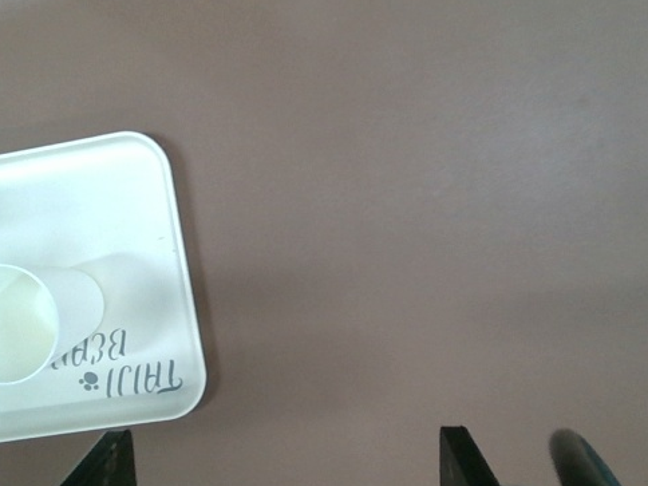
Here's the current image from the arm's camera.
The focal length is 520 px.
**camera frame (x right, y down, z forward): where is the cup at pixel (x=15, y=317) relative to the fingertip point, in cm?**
(-20.9, -0.9, 20.7)

